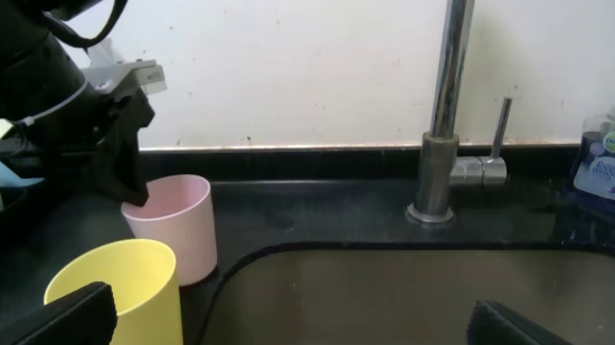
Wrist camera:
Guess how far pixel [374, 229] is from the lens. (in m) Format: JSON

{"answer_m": 0.419}

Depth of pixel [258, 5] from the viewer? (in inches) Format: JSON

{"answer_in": 17.4}

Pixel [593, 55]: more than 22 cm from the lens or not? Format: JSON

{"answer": true}

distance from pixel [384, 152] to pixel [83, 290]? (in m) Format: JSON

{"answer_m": 0.449}

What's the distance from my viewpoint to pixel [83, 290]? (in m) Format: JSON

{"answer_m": 0.088}

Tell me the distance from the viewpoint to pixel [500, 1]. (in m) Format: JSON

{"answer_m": 0.449}

